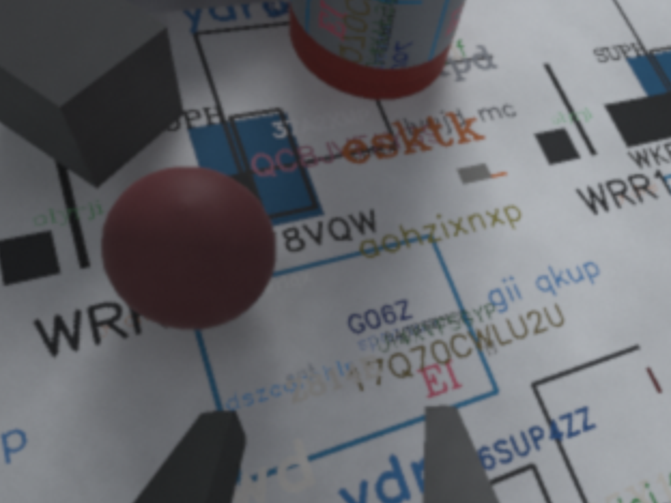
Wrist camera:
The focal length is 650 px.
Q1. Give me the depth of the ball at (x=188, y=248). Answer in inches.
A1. Approx. 5.9 inches.

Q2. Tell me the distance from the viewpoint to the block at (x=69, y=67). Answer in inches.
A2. Approx. 6.8 inches.

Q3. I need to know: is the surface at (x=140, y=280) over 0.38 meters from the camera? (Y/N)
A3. N.

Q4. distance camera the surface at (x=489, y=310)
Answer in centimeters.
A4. Approx. 18.9 centimeters.

